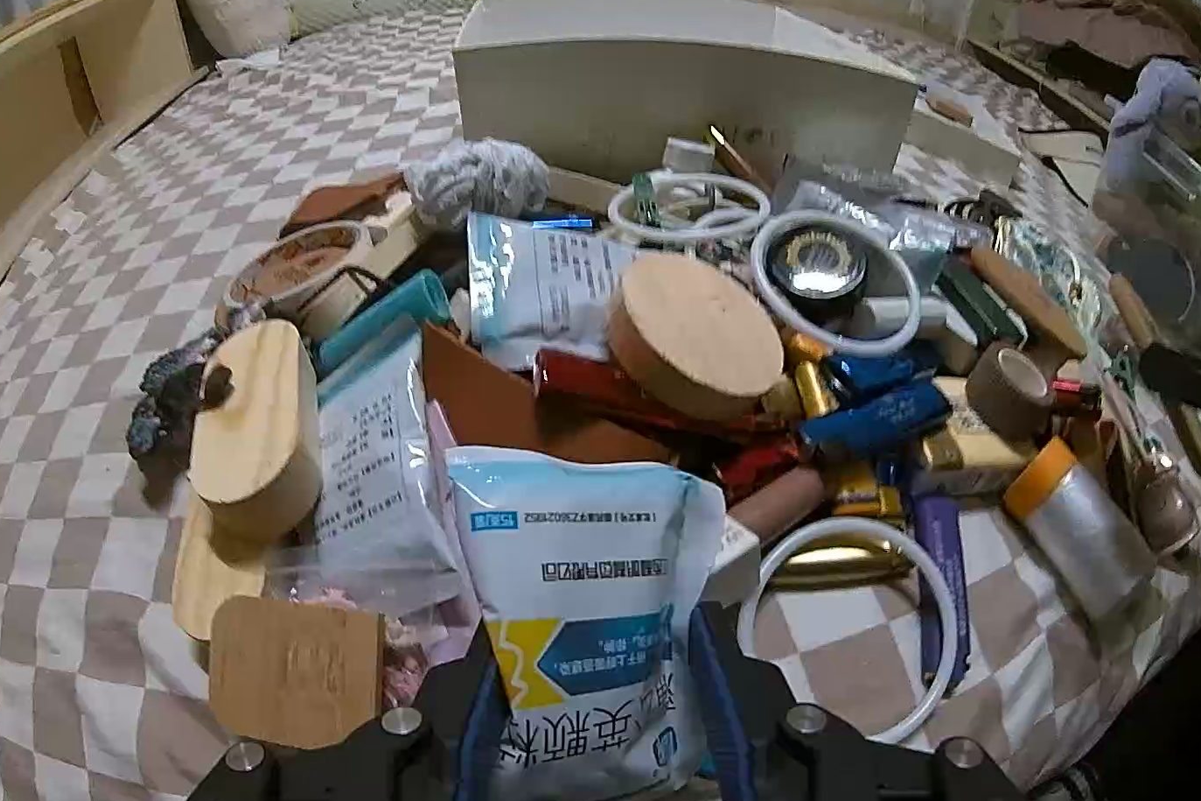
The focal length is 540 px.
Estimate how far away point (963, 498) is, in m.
0.199
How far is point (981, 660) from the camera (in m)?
0.160
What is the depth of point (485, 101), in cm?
24.8
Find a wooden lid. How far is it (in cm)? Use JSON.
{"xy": [695, 337], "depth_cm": 17.2}
